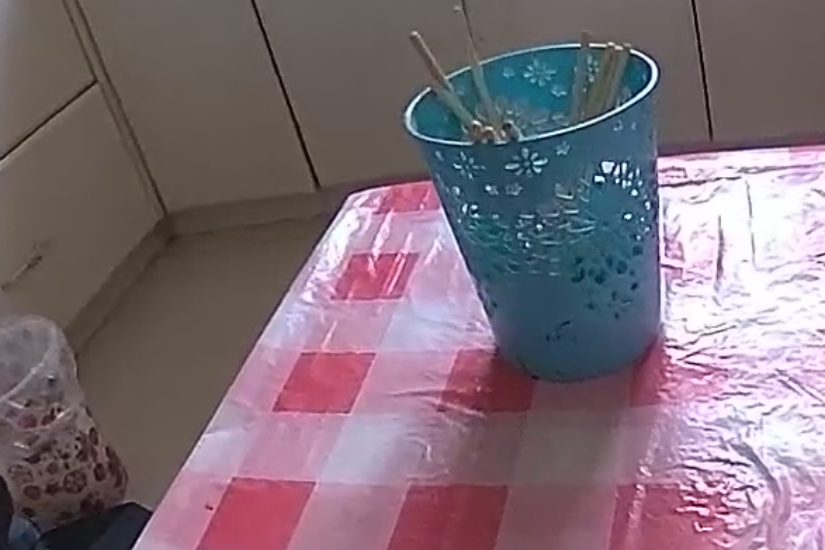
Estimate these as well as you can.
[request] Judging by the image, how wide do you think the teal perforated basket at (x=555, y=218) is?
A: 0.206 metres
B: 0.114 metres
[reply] B
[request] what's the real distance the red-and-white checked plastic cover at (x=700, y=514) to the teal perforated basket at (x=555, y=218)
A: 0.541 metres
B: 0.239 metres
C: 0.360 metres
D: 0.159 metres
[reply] D
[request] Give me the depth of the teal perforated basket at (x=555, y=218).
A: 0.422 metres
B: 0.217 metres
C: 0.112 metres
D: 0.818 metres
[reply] A
